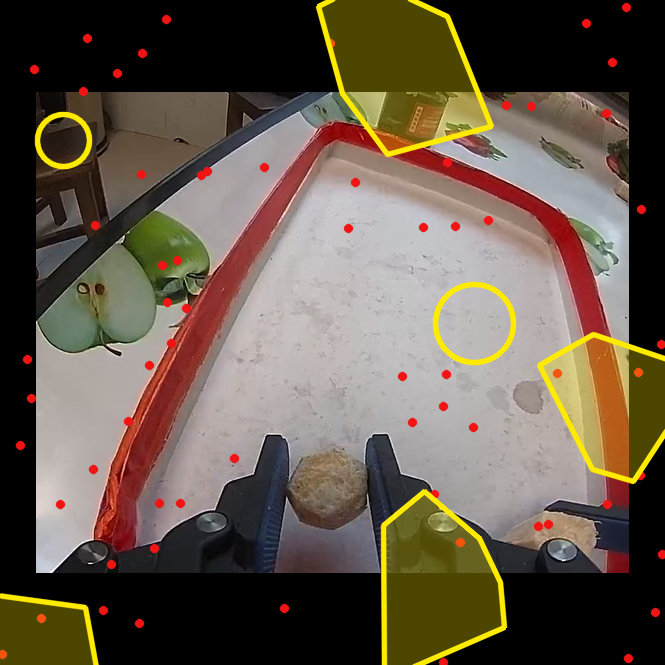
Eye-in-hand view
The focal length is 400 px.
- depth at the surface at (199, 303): 0.14 metres
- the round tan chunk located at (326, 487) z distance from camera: 0.10 metres
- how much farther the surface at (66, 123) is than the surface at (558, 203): 0.92 metres
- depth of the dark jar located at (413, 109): 0.31 metres
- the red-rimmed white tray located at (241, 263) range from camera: 0.17 metres
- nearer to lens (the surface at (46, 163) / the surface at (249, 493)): The surface at (249, 493)
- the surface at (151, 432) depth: 0.12 metres
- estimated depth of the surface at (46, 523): 0.10 metres
